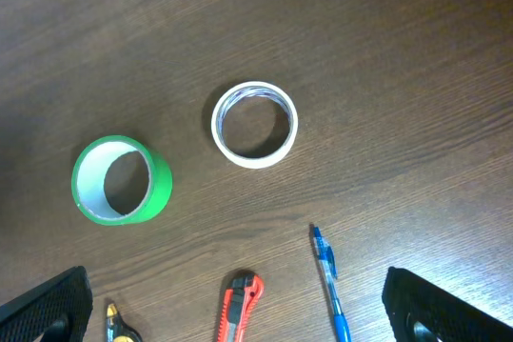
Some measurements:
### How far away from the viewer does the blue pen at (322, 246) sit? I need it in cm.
31.7 centimetres

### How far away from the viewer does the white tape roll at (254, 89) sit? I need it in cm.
33.6 centimetres

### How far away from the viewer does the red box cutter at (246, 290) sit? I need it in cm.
31.6 centimetres

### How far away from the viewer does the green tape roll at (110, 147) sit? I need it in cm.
32.4 centimetres

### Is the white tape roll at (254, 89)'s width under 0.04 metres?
no

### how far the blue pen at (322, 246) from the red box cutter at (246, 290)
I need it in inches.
3.5 inches

